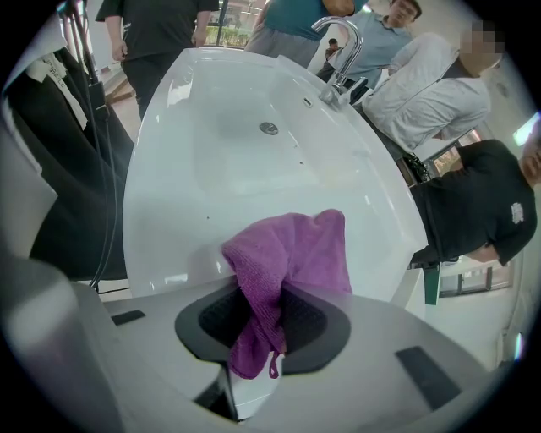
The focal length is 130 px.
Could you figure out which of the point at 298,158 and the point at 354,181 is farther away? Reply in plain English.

It would be the point at 298,158.

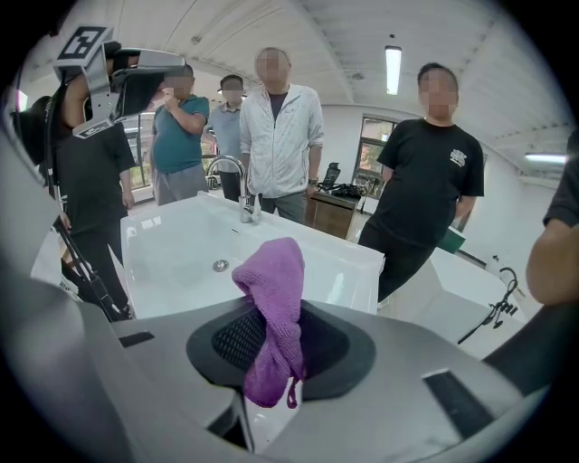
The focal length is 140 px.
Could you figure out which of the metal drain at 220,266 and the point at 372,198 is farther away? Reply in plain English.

It would be the point at 372,198.

